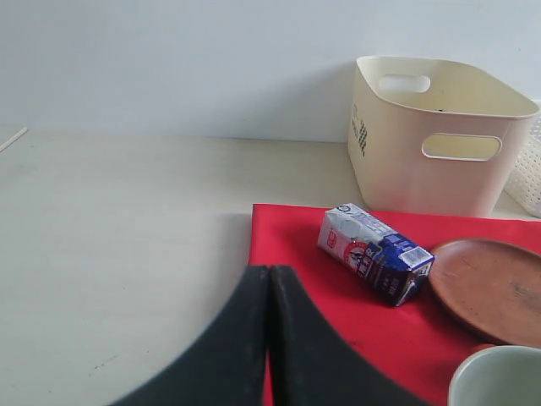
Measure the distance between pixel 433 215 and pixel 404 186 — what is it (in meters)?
0.049

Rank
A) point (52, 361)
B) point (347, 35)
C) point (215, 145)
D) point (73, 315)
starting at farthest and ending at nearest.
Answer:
1. point (215, 145)
2. point (347, 35)
3. point (73, 315)
4. point (52, 361)

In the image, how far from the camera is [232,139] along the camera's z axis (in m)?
0.705

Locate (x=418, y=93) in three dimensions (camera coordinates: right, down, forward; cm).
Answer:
(23.8, -14.4, 66.6)

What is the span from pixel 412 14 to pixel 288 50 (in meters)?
0.181

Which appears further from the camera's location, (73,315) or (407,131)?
(407,131)

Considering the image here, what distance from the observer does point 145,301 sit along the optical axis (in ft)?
1.260

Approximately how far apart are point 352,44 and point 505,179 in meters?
0.282

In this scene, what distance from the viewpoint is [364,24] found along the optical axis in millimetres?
604

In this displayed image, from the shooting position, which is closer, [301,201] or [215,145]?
[301,201]

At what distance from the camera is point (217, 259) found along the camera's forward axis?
0.439 m

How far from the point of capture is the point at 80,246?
446mm

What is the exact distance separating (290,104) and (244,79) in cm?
8.3

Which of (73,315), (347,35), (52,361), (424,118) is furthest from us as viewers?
(347,35)

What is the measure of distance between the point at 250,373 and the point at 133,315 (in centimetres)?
33.5

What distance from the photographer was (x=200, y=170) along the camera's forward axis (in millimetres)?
606

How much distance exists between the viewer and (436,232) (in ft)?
1.539

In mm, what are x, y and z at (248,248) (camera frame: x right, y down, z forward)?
(-23, 71, 458)

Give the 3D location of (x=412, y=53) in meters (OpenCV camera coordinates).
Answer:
(0.214, -0.195, 0.627)

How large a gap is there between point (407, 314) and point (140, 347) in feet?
0.742

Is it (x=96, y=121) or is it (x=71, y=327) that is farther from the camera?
(x=96, y=121)

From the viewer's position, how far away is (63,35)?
24.18 inches

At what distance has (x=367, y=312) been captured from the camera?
1.191ft
